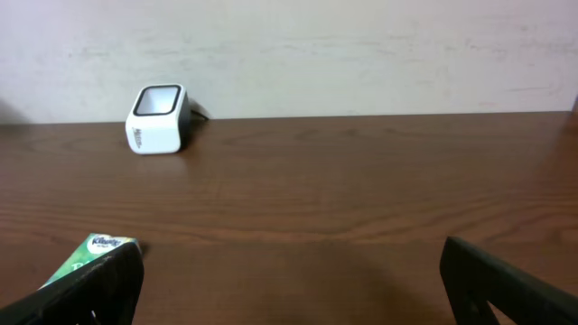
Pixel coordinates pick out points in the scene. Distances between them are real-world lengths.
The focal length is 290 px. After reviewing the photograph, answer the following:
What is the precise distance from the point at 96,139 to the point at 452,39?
2.247 feet

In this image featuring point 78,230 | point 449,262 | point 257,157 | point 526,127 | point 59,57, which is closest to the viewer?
point 449,262

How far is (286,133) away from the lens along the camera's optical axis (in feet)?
1.784

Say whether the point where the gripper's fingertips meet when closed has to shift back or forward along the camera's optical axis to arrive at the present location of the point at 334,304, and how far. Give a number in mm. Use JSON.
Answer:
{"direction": "forward", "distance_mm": 158}

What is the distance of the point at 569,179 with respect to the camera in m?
0.387

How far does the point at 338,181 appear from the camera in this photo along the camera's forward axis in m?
0.409

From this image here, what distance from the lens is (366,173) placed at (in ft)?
1.382

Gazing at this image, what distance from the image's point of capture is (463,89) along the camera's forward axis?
1.827 feet

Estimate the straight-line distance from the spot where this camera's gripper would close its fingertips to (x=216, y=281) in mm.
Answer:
212

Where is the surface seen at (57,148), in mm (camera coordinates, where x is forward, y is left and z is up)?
(538, 425, 24)

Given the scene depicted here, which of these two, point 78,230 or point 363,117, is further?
point 363,117

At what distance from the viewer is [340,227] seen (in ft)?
1.093

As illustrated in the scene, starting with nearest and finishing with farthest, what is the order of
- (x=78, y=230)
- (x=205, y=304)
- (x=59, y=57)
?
(x=205, y=304)
(x=78, y=230)
(x=59, y=57)

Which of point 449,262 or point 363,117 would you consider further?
point 363,117

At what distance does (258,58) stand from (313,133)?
0.173 meters

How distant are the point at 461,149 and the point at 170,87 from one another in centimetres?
50.7

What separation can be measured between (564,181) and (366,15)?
37.7cm

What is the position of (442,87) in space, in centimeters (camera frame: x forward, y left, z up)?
(55.5, -29.9, 14.2)

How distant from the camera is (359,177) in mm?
413

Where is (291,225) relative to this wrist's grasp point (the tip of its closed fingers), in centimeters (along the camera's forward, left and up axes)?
(24.5, -0.6, -3.9)

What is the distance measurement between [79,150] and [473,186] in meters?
0.640

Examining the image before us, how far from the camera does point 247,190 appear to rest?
401 mm

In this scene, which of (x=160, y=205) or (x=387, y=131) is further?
(x=387, y=131)

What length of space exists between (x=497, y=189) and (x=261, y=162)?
1.067 ft

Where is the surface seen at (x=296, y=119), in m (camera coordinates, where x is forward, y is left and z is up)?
(0.594, -0.021, 0.084)

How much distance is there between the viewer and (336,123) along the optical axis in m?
0.572

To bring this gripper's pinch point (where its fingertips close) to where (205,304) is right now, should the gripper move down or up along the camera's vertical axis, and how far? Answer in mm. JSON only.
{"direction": "down", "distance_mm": 93}
